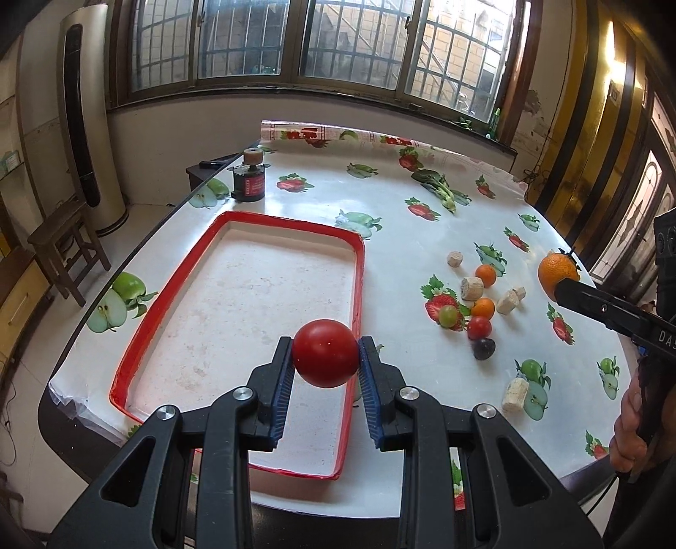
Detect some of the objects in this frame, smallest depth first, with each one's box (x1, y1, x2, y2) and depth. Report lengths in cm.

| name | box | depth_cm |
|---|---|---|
| white mushroom piece | [502, 377, 529, 412] | 20.8 |
| dark purple grape | [472, 338, 496, 361] | 25.3 |
| small red tomato | [466, 316, 492, 340] | 26.9 |
| green grape | [439, 305, 459, 329] | 28.3 |
| white mushroom piece | [496, 289, 520, 315] | 30.3 |
| red rimmed white tray | [109, 211, 364, 479] | 30.4 |
| white mushroom piece | [460, 277, 484, 302] | 31.2 |
| white mushroom piece | [447, 251, 463, 268] | 36.8 |

